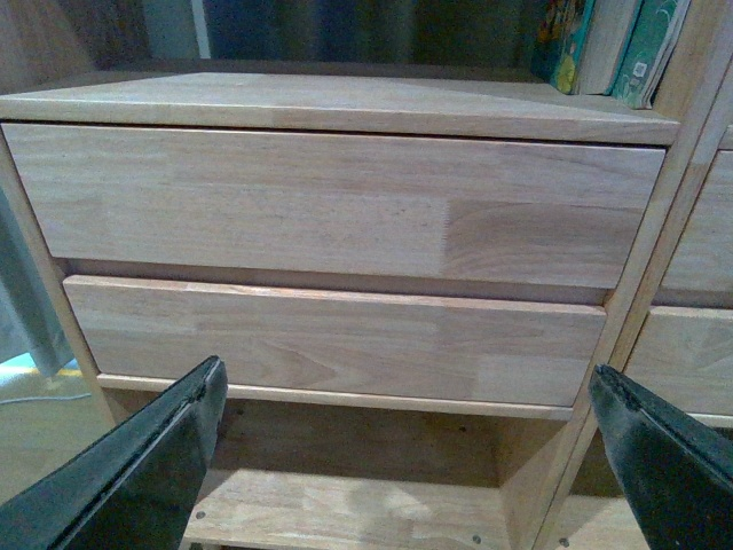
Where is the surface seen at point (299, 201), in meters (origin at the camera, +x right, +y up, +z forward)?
(-0.057, 0.070, 0.398)

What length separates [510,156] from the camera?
1.189 ft

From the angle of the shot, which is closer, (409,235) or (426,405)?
(409,235)

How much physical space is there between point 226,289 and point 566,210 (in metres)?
0.326

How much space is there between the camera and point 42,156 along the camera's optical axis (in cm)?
39.7

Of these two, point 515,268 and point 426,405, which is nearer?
point 515,268

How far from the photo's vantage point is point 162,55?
658mm

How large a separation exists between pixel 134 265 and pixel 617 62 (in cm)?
50.4

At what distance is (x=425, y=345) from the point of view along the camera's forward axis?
0.472 meters

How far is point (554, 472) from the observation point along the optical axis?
0.578 metres

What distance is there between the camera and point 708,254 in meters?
0.401

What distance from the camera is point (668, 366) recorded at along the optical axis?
18.49 inches

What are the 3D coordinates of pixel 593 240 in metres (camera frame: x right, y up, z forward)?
(0.199, 0.036, 0.397)

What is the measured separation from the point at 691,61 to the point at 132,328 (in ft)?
1.844

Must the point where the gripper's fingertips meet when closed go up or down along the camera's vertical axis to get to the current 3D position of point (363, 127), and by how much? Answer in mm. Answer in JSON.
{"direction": "up", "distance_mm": 143}

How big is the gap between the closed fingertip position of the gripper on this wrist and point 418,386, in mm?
416

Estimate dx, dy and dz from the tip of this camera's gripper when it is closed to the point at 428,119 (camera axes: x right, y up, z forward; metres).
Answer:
(0.040, 0.147, 0.254)

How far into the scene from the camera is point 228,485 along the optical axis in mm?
804

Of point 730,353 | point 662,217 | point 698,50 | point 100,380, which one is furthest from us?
point 100,380

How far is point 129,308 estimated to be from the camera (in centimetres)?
48.0

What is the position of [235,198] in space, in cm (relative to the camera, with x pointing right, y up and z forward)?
(-11.5, 7.2, 40.2)

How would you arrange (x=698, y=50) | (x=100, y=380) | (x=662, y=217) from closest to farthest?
(x=698, y=50) → (x=662, y=217) → (x=100, y=380)

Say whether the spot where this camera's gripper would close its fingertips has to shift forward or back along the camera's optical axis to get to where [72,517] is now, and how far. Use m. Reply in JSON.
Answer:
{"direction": "back", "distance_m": 0.044}

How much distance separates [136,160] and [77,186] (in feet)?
0.225

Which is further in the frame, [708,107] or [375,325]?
[375,325]

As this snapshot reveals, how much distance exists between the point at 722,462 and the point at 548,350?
1.368 feet

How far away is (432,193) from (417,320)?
0.437 feet
